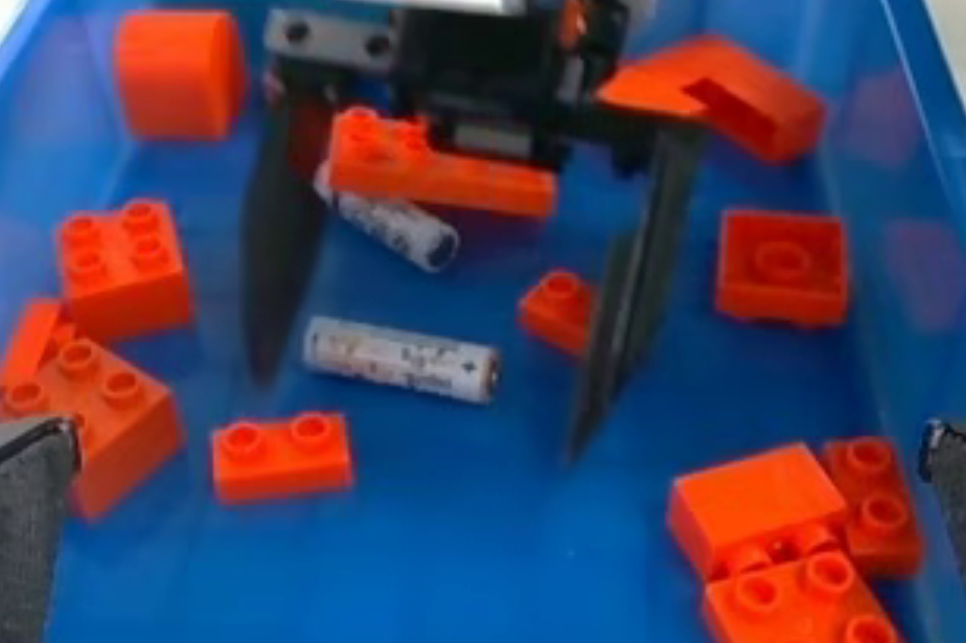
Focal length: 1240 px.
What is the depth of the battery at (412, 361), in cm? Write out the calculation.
Real span ≈ 4.6 cm
Endpoints: (302, 342), (497, 377)
Apparent span = √((497 − 302)² + (377 − 342)²) = 198 px
Distance = focal length × real span / apparent span = 1240 × 4.6 / 198 = 28.8 cm
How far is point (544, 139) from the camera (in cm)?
26.5
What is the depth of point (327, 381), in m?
0.295
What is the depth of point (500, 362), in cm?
29.5
